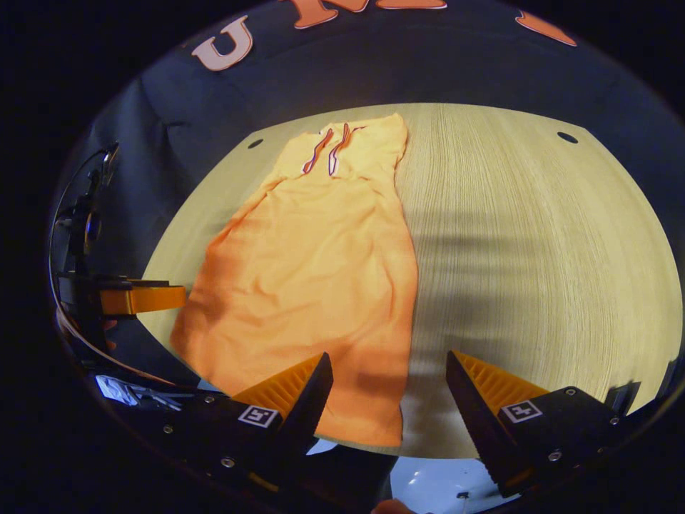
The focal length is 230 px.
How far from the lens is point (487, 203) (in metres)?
0.22

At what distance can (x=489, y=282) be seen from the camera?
0.18 metres

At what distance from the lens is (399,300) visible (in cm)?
19.1

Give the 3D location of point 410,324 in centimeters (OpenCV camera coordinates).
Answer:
(5.6, 6.5, 18.0)

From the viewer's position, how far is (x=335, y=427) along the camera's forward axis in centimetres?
14.8

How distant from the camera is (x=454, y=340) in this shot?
16.3cm

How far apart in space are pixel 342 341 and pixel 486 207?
0.733 ft

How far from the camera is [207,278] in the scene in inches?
11.11

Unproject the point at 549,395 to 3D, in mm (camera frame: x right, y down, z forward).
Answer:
(82, 67, 47)

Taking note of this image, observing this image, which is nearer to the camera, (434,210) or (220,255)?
(434,210)

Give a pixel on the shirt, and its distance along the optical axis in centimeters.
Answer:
(309, 278), 23.6 centimeters

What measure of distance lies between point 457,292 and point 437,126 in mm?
379

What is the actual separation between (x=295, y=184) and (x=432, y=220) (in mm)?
222

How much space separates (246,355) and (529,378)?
10.84 inches

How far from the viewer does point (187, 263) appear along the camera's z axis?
1.110 feet

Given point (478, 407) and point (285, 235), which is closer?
point (478, 407)

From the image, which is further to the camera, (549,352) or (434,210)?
(434,210)

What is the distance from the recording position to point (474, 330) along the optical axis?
16.0 cm
